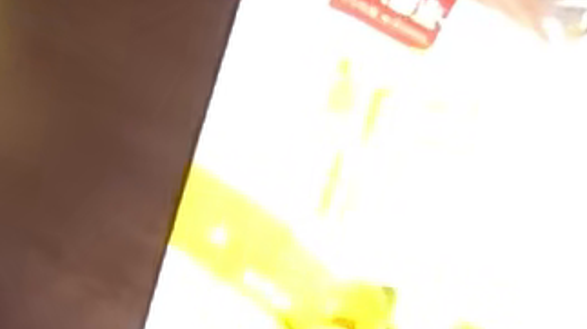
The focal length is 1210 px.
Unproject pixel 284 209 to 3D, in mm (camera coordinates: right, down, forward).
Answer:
(-4, 18, 472)

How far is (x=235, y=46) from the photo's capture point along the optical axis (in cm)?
47.3

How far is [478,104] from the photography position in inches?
16.57

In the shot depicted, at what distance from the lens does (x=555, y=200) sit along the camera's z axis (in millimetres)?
417

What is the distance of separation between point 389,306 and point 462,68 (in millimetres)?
96

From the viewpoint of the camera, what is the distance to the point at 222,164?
48.8 cm

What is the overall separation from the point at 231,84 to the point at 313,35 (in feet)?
0.152

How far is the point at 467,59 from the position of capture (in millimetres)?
417

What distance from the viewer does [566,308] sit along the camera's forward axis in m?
0.423

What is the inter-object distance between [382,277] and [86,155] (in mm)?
278

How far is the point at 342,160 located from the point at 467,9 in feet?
0.254

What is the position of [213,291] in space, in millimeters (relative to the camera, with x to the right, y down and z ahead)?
(-34, 53, 509)

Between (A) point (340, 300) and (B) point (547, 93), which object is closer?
(B) point (547, 93)

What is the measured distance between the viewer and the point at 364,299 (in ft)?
1.507

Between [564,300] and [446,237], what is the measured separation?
1.85 inches

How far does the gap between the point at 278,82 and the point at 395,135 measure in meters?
0.053

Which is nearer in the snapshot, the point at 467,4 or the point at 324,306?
the point at 467,4

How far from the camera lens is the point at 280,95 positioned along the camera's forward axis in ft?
1.523

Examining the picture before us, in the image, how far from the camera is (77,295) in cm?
59.7

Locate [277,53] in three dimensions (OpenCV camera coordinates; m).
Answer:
(-0.006, -0.042, 0.461)
